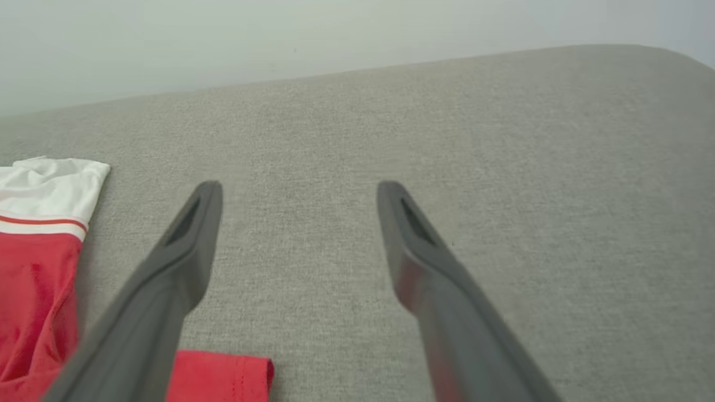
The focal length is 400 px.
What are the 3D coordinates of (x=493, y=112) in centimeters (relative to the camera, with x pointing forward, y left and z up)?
(34.0, -11.1, 7.4)

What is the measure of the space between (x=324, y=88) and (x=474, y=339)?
0.362 metres

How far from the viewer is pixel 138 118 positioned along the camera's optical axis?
1.276 feet

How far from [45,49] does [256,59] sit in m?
0.343

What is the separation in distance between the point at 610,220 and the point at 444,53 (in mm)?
402

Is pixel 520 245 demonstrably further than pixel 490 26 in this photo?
No

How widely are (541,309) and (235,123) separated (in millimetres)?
280

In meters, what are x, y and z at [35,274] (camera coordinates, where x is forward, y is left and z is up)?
(0.225, 0.206, -0.049)

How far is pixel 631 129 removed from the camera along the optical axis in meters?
0.317

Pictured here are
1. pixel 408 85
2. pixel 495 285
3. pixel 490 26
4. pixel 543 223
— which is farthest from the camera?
pixel 490 26

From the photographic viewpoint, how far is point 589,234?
0.818 ft

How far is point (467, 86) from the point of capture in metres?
0.379

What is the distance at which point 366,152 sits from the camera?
309 millimetres

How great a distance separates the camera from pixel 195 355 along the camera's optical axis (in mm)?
195

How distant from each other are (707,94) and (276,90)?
0.385 meters

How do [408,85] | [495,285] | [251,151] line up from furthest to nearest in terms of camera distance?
[408,85]
[251,151]
[495,285]

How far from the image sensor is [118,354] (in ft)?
0.192

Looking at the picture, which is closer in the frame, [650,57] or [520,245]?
[520,245]

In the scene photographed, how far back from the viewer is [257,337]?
0.209 meters

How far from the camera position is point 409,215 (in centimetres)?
9.8

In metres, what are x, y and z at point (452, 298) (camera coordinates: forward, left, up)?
(0.079, -0.018, -0.018)

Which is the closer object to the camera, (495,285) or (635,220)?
(495,285)

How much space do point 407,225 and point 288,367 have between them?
0.137 m
